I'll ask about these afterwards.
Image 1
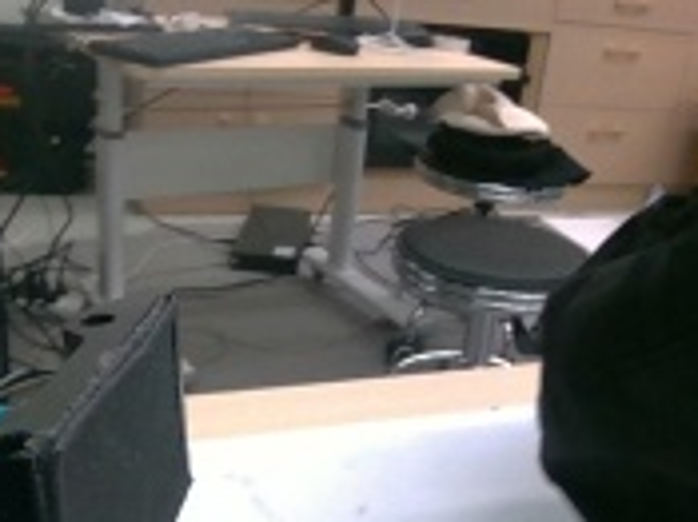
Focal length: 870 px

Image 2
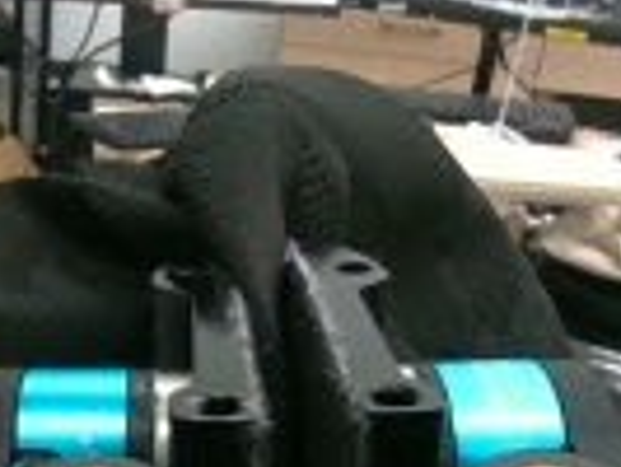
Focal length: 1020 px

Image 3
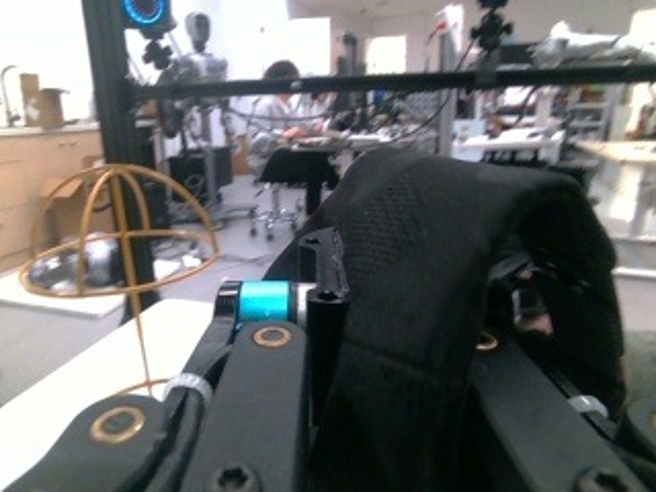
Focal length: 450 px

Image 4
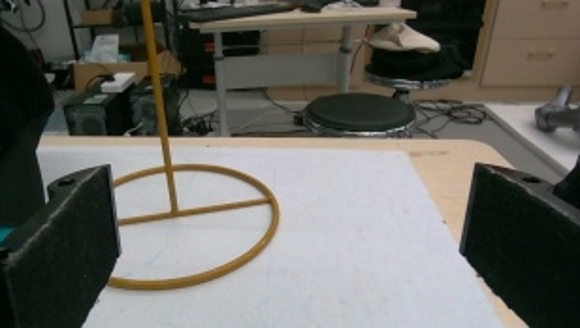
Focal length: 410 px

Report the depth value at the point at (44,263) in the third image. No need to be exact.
2.34 m
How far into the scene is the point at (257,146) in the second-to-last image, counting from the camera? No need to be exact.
2.93 m
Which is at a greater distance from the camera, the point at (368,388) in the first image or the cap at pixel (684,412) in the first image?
the point at (368,388) in the first image
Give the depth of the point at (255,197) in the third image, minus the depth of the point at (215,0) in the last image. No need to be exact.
2.41 m
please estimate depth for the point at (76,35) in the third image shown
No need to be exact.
3.38 m
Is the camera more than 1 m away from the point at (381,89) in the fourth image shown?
yes
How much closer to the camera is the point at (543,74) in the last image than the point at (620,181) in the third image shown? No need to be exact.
0.76 m
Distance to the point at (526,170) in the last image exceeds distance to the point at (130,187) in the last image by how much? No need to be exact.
1.51 m
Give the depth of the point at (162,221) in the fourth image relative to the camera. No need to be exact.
0.30 m
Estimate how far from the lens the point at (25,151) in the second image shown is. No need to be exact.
2.74 m
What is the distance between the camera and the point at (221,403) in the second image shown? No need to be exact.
0.09 m
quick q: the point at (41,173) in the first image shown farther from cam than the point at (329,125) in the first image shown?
yes
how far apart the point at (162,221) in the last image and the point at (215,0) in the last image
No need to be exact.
1.64 m
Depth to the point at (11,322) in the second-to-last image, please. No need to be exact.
2.02 m
